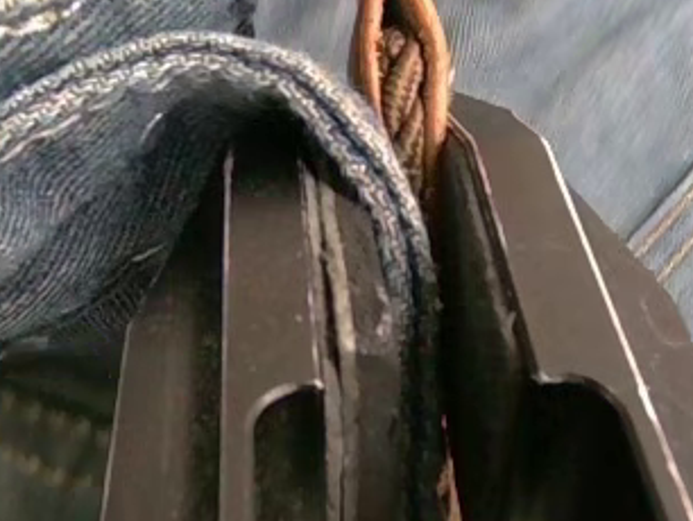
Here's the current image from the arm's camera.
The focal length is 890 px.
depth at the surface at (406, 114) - 0.08m
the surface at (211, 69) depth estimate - 0.07m
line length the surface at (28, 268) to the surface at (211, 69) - 0.02m
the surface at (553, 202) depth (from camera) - 0.07m
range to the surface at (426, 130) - 0.08m
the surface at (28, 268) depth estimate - 0.07m
